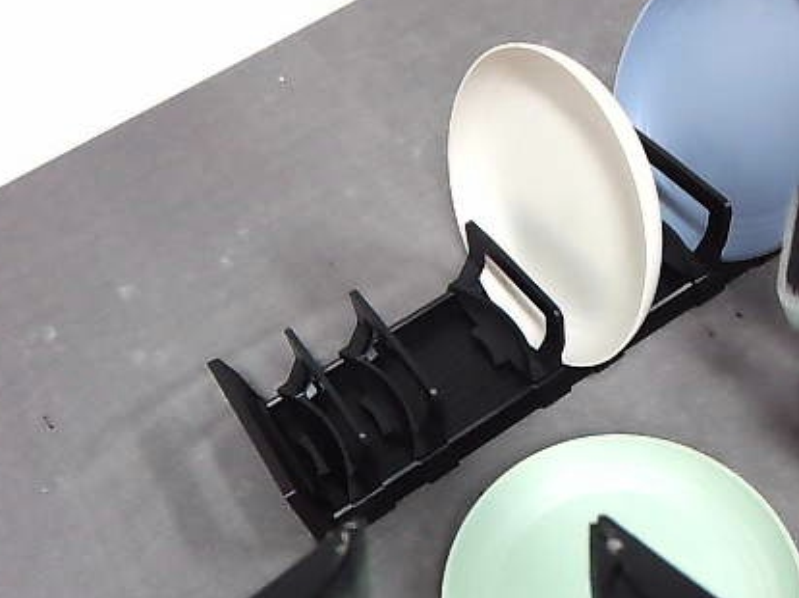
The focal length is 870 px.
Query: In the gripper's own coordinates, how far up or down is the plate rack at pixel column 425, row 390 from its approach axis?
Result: Down by 12.4 centimeters.
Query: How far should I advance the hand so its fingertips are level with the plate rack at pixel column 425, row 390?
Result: Approximately 37.6 centimeters.
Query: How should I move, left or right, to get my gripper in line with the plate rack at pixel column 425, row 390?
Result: Left.
